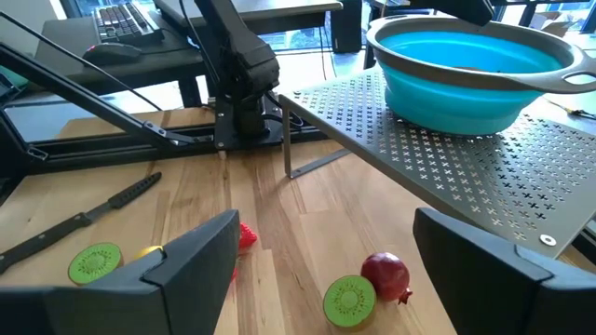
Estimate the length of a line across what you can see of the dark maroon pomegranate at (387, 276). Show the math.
Actual span ≈ 5.5 cm
Opposite edges: (371, 255), (406, 300)
Span in pixels = √((406 − 371)² + (300 − 255)²) = 57 px
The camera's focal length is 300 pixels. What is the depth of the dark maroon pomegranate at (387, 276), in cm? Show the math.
Depth = focal length × actual span / span in pixels = 300 × 5.5 / 57 = 28.9 cm
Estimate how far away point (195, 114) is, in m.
0.625
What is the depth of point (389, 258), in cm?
30.4
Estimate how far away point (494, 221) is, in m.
0.220
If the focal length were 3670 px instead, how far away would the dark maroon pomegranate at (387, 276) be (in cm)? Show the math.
Depth = focal length × actual span / span in pixels = 3670 × 5.5 / 57 = 354.1 cm
